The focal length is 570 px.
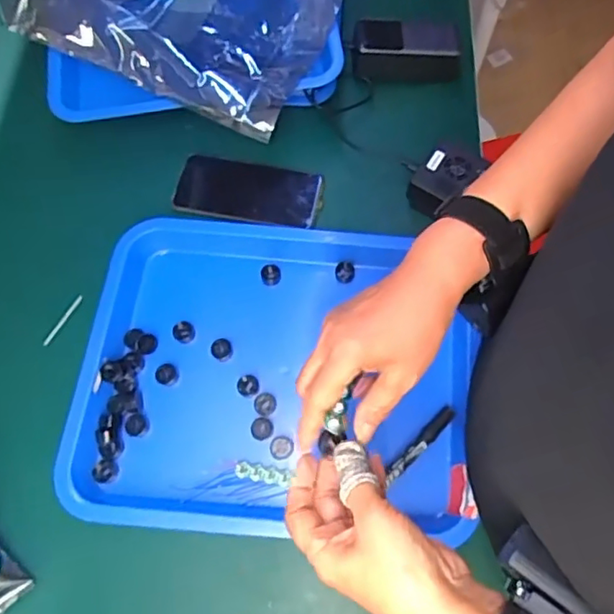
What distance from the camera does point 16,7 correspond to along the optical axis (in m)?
0.637

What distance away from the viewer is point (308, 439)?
39.6 centimetres

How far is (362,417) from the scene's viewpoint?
400 mm

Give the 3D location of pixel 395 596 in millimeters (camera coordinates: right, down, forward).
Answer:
(48, 154, 314)

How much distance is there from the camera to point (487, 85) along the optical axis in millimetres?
1596

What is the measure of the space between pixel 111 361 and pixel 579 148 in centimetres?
46.3

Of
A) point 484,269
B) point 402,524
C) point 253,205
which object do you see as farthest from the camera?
point 253,205

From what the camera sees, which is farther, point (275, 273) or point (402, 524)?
point (275, 273)

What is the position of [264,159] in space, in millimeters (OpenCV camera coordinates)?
(-49, -175, 674)

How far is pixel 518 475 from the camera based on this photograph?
34.2 centimetres

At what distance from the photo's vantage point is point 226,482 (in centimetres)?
55.9

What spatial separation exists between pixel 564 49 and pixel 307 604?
1727mm

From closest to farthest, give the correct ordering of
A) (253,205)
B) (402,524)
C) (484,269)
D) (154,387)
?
1. (402,524)
2. (484,269)
3. (154,387)
4. (253,205)

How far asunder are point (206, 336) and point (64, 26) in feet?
1.253

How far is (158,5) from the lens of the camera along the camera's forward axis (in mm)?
628

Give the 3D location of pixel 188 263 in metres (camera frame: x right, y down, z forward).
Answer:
(-0.128, -0.049, 0.642)

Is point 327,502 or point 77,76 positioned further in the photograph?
point 77,76

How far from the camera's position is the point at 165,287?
628mm

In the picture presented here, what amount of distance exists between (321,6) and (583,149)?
1.313ft

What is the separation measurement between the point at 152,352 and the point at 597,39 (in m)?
1.748

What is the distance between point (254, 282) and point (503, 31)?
1.312 metres

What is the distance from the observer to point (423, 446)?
0.548 metres
